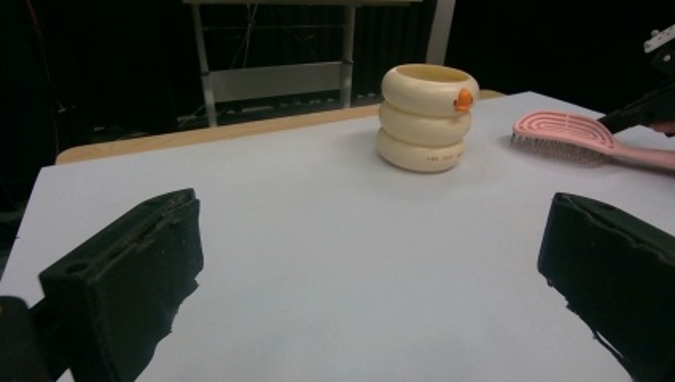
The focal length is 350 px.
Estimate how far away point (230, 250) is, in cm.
26.7
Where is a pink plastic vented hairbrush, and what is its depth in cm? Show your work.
Position in the image: (569, 136)
Edge pixels: (590, 162), (599, 123)
Apparent size = sqrt((599 - 590)**2 + (162 - 123)**2) = 40 px
True size ~ 5.2 cm
Distance from the camera = focal length * true size / apparent size = 350 * 5.2 / 40 = 45.5 cm
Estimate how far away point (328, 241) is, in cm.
28.2
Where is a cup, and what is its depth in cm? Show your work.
Position in the image: (430, 91)
Edge pixels: (379, 112), (471, 123)
Apparent size = sqrt((471 - 379)**2 + (123 - 112)**2) = 93 px
True size ~ 9.8 cm
Distance from the camera = focal length * true size / apparent size = 350 * 9.8 / 93 = 36.9 cm
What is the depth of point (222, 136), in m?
0.496
